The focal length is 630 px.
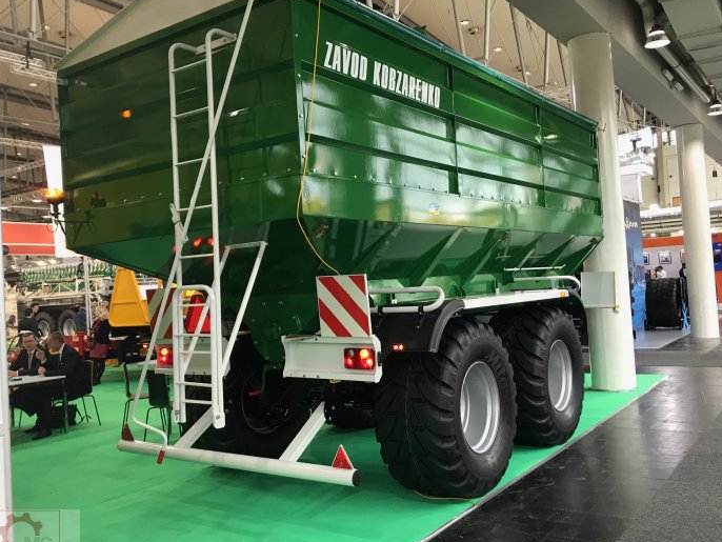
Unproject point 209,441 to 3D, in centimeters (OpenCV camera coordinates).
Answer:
(-123, 139, 514)

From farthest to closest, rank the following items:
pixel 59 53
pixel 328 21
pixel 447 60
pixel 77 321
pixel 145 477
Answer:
pixel 77 321
pixel 59 53
pixel 145 477
pixel 447 60
pixel 328 21

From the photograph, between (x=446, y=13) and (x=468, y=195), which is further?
(x=446, y=13)

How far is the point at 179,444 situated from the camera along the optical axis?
4064 mm

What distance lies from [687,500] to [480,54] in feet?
53.7

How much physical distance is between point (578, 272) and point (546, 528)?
20.1 feet

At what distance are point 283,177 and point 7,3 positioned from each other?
12939 millimetres

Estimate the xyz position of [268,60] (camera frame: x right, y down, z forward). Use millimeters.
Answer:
(-507, -1161, 3482)

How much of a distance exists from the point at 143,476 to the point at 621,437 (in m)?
4.28

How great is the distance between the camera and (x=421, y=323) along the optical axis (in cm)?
388

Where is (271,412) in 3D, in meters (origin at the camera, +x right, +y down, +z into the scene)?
(-0.74, 1.16, 5.18)

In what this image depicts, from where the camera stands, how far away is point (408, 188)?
13.2 feet

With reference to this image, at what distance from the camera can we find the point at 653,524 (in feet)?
12.1

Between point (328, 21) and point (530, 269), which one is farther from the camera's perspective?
point (530, 269)

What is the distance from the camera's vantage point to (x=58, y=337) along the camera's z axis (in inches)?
340

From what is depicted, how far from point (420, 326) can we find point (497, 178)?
1.79m

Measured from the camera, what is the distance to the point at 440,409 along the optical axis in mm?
3975

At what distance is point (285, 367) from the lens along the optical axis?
13.1 feet

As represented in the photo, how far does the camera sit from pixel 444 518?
3958mm

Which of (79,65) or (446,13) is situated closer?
(79,65)

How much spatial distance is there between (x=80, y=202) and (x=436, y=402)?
2935 millimetres

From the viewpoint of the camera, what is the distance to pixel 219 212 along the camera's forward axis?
3766 mm

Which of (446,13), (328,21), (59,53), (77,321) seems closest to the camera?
(328,21)
